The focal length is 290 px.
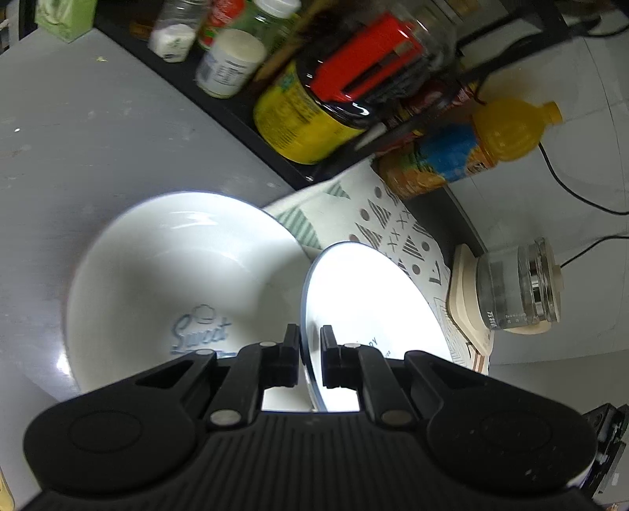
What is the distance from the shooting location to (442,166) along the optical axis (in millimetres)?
340

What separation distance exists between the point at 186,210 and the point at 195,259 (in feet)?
0.125

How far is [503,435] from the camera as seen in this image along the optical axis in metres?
0.046

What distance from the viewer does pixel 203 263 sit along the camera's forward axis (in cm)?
21.9

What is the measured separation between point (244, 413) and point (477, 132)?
36.7 centimetres

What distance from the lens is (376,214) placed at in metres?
0.382

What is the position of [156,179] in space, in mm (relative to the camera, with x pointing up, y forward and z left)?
(71, 219, 132)

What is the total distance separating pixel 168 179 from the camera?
0.225 metres

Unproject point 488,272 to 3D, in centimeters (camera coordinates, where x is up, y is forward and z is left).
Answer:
(-1.8, 43.1, -29.9)

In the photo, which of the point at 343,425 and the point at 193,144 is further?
the point at 193,144

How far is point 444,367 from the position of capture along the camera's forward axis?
0.083 metres

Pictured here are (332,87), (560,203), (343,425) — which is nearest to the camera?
(343,425)

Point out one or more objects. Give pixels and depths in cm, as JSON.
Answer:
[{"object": "grey counter", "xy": [78, 157], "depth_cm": 17.5}, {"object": "white plate", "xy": [373, 298], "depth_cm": 20.8}, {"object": "black rack", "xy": [236, 113], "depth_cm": 26.5}, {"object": "white bowl", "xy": [176, 271], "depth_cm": 20.6}]

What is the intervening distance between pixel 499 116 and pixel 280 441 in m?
0.372

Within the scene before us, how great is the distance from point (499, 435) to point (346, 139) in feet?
0.833

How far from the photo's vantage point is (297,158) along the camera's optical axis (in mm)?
274

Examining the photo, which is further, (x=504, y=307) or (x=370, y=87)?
(x=504, y=307)

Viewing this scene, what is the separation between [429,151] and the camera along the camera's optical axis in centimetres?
34.2
